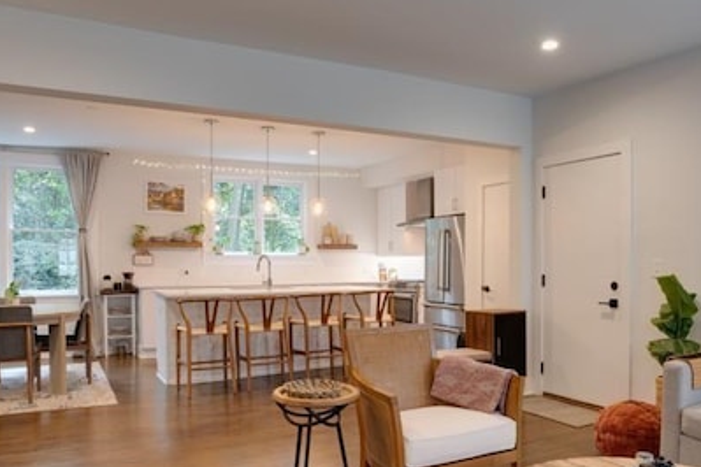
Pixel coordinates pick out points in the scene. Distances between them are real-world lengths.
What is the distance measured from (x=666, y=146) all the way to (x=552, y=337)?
195cm

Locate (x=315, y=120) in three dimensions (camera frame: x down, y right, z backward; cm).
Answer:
(-86, -26, -455)

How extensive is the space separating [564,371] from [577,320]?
0.49m

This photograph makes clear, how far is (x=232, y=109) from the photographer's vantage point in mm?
4249

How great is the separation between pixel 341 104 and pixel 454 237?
9.08 feet

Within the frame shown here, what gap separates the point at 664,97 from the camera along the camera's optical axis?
4409 millimetres

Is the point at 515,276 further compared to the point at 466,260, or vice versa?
the point at 466,260

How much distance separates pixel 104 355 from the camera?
322 inches

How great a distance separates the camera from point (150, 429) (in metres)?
4.66

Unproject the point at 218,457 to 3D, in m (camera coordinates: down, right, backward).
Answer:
(1.46, -0.85, -4.00)

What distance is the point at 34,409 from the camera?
5313mm

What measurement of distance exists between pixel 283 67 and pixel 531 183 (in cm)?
260

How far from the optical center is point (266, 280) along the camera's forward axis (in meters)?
9.23

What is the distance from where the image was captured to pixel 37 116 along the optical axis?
639 cm

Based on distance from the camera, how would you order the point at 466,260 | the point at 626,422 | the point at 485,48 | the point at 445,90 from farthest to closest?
the point at 466,260, the point at 445,90, the point at 485,48, the point at 626,422

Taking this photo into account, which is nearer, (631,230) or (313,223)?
(631,230)

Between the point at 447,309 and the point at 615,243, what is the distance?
8.33 ft

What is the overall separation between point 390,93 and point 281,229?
4.96 meters

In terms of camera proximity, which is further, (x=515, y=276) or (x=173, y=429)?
(x=515, y=276)

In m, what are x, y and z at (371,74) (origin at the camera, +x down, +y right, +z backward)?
(-1.27, 0.17, -4.78)

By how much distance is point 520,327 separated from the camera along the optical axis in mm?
5481

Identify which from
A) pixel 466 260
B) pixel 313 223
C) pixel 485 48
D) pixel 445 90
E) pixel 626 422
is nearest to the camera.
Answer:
pixel 626 422

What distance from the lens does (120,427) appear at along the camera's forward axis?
4727 mm
